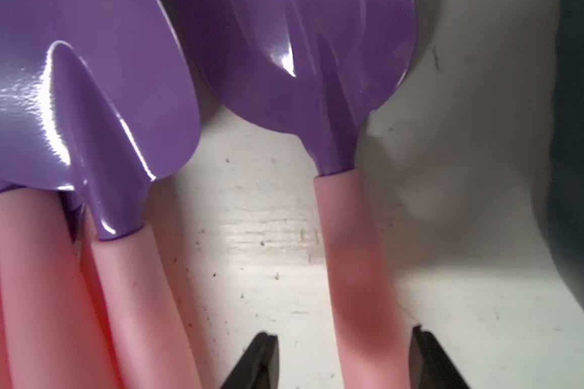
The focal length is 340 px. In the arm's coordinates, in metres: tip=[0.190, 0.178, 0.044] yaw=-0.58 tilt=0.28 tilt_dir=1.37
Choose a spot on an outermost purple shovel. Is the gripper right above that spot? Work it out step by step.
Outermost purple shovel: pixel (353, 264)
Spot straight below the gripper: (346, 316)
Offset right in the picture ≈ 0.002 m
Offset up in the picture ≈ 0.016 m
Picture right, in the arm's axes = (cos(yaw), sin(yaw)) = (cos(-0.58), sin(-0.58)) = (0.836, -0.548)
Picture up, in the arm's axes = (-sin(yaw), cos(yaw)) = (0.548, 0.836)
Move = offset right × picture right + offset up × picture up = 0.002 × (0.836, -0.548) + 0.016 × (0.548, 0.836) = (0.010, 0.012) m
Target = tip + move = (0.190, 0.178) + (0.010, 0.012) = (0.200, 0.190) m
Distance to move = √(0.010² + 0.012²) = 0.016 m
Lined up (within 0.02 m)? 0.016 < 0.02, so yes
